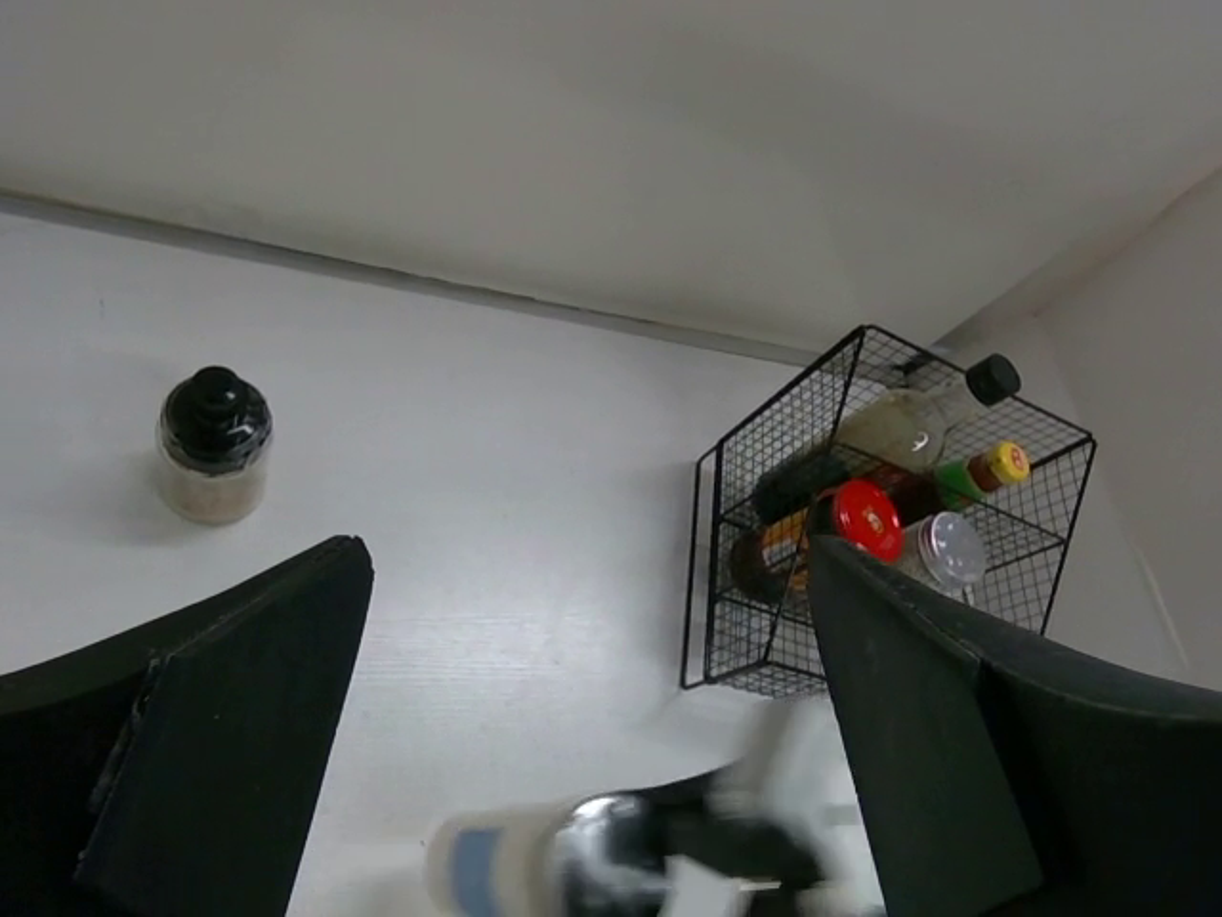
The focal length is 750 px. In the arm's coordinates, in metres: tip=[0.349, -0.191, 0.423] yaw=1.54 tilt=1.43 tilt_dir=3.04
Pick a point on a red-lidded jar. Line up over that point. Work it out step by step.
Red-lidded jar: at (854, 511)
Spot straight below the gripper: (319, 787)
Gap right in the picture ≈ 0.317 m
Gap up in the picture ≈ 0.183 m
Picture right, in the arm's axes = (cos(yaw), sin(yaw)) = (cos(1.54), sin(1.54)) = (0.031, 1.000)
Picture up, in the arm's axes = (-sin(yaw), cos(yaw)) = (-1.000, 0.031)
Move = gap right × picture right + gap up × picture up = 0.317 × (0.031, 1.000) + 0.183 × (-1.000, 0.031) = (-0.173, 0.323) m
Goal = tip + move = (0.349, -0.191) + (-0.173, 0.323) = (0.176, 0.132) m
Distance to move = √((-0.173)² + 0.323²) = 0.366 m
Lined up before moving (within 0.02 m)? 0.366 ≥ 0.02, so no
